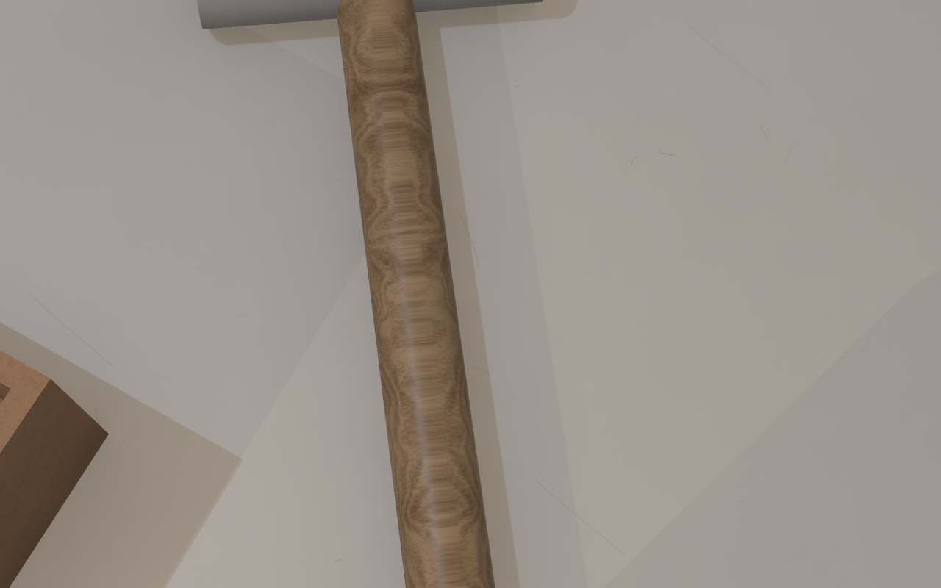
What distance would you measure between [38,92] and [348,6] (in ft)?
0.335

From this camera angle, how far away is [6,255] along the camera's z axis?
1.271 ft

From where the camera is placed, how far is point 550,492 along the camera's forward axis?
0.382 meters

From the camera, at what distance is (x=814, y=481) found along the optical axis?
39.0 centimetres

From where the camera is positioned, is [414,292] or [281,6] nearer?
[414,292]

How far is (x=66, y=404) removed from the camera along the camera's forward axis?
1.061 feet

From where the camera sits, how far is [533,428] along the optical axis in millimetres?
387

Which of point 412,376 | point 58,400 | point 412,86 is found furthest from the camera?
point 412,86

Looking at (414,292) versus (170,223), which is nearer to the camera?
(414,292)

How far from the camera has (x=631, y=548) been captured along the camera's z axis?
0.379 meters

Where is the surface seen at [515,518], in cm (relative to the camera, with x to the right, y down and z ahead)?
(1.3, 6.7, 37.9)

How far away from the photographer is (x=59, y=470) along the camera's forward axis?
0.347 m

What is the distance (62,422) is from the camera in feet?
1.075

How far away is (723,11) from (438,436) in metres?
0.181

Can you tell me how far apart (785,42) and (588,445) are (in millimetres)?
155

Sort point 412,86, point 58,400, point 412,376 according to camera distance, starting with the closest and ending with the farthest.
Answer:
point 58,400, point 412,376, point 412,86

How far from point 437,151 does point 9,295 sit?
0.138 meters

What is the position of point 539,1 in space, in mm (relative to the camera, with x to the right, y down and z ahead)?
(23, -96, 419)

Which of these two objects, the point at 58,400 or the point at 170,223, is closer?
the point at 58,400

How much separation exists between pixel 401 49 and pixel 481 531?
0.147 metres

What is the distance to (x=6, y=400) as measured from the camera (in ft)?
0.984

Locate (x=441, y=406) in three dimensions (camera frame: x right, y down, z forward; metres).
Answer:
(-0.008, 0.032, 0.360)

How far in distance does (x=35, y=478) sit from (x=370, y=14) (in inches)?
6.63
